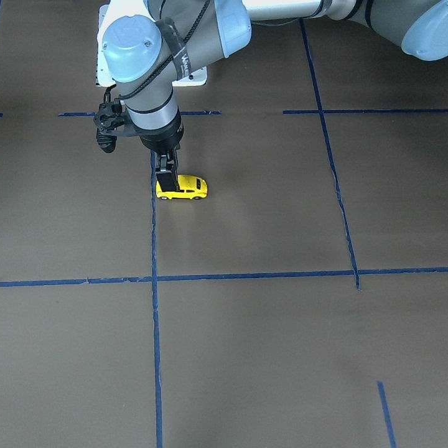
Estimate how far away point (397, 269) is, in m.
0.863
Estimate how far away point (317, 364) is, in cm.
78.1
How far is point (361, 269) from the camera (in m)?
0.860
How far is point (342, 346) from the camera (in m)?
0.795
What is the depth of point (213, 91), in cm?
102.4
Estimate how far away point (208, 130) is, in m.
0.978
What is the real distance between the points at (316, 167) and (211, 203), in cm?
25.6
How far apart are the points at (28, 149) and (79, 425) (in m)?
0.570
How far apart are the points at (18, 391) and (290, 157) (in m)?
0.719
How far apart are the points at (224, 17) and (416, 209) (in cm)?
62.6
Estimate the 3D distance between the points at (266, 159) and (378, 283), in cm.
34.7
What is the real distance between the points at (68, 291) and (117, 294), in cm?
9.4
